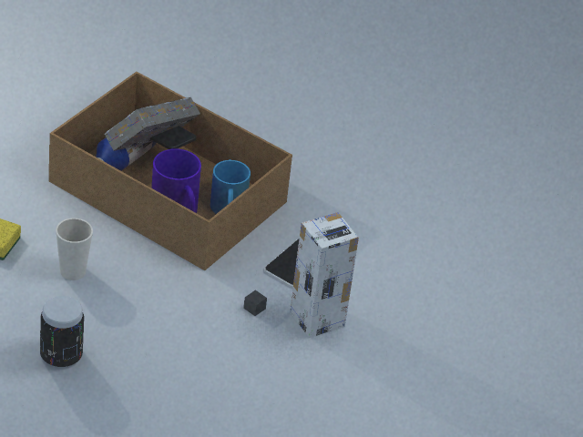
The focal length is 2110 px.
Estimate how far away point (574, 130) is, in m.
4.33
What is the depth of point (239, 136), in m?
4.05
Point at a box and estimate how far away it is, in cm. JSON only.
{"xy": [323, 274], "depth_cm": 370.3}
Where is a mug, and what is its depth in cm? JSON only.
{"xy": [178, 177], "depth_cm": 402.7}
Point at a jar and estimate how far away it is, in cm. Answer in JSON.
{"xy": [61, 331], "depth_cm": 362.3}
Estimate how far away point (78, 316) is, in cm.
362.8
